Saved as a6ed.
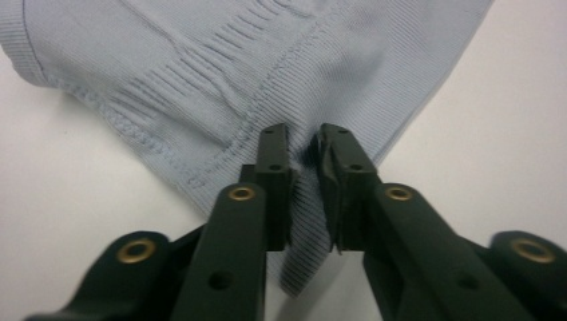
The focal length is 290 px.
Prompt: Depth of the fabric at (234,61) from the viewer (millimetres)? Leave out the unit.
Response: 110

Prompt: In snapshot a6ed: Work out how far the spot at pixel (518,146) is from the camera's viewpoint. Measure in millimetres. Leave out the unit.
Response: 118

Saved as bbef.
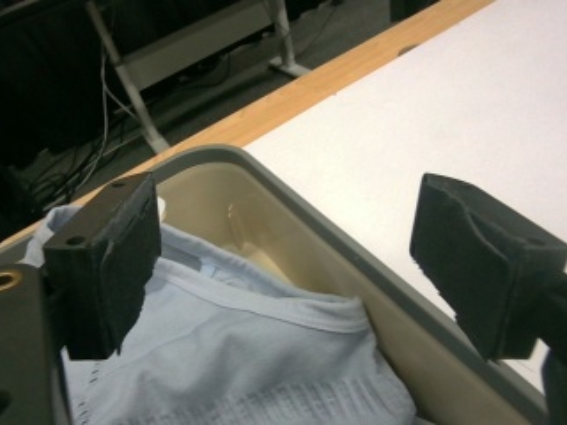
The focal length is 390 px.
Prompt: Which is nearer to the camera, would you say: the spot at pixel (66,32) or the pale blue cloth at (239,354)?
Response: pale blue cloth at (239,354)

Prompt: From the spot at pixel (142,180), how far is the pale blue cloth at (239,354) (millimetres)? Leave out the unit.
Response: 106

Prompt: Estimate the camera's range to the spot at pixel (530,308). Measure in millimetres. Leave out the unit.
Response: 76

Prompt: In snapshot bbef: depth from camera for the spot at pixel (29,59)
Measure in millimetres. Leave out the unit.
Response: 1436

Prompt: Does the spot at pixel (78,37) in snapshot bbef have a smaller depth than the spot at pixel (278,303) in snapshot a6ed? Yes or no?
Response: No

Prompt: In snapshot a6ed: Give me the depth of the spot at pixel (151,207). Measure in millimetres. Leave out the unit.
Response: 109

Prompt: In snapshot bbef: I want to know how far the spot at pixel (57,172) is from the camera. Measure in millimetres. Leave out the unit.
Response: 1716

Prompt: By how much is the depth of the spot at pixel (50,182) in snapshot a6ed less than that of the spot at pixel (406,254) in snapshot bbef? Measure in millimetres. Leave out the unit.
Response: 154

